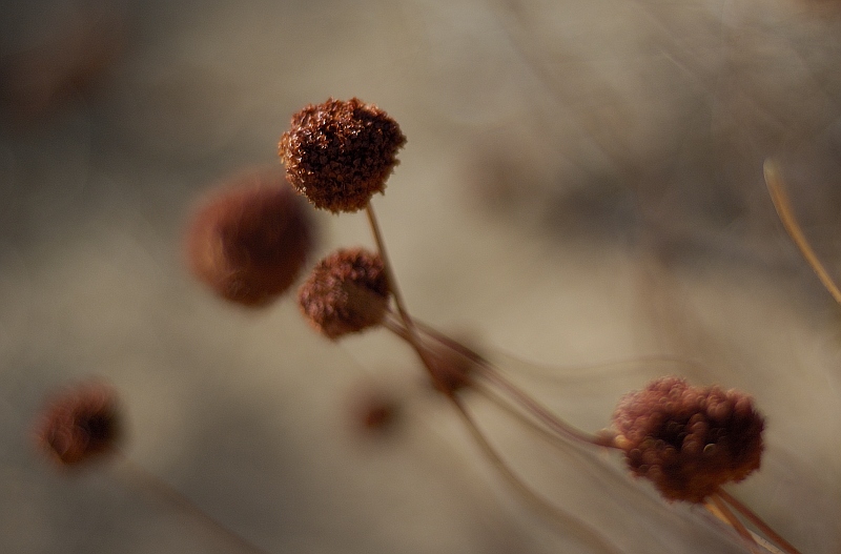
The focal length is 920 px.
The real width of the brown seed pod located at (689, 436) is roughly 2 cm.
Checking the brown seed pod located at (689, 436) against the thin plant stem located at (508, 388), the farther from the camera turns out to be the thin plant stem.
